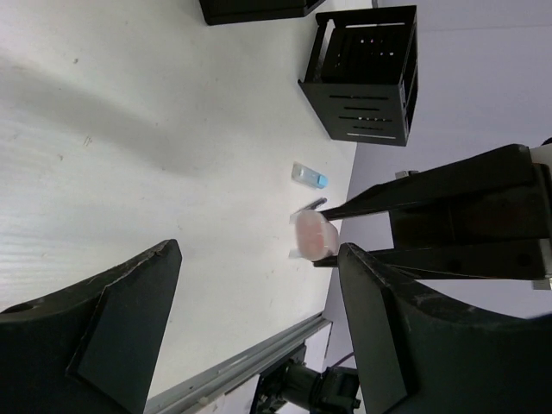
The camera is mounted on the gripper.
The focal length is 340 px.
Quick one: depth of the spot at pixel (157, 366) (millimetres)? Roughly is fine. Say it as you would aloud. Three hundred one millimetres.
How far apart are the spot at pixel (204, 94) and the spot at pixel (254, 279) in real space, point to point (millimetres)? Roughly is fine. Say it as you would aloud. Two hundred forty-one millimetres.
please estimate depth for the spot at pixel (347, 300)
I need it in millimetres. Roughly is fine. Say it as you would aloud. One hundred thirty-one millimetres.
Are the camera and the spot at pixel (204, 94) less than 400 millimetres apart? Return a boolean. True
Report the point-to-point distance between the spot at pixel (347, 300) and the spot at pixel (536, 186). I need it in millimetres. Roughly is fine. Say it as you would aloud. One hundred twenty-eight millimetres.
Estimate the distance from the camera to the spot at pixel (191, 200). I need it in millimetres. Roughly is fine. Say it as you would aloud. Three hundred three millimetres.
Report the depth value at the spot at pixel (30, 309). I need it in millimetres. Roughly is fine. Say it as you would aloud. Seventy-three millimetres.
